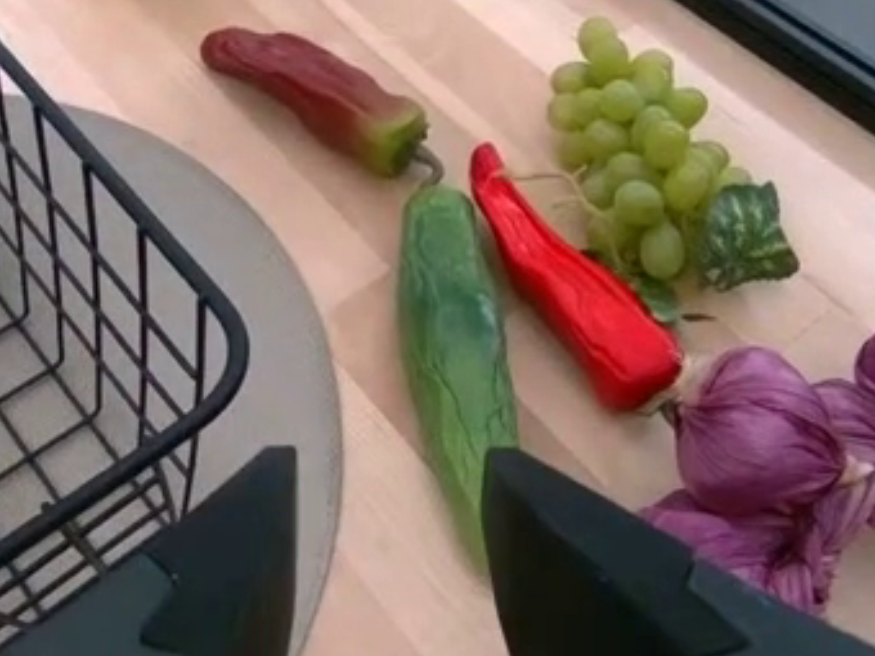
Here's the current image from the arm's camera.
[INFO] the dark red pepper at (312, 93)_width: 33 mm.
[INFO] the dark red pepper at (312, 93) distance from lens: 381 mm.
[INFO] the cucumber at (456, 364) distance from the dark red pepper at (312, 93): 154 mm.
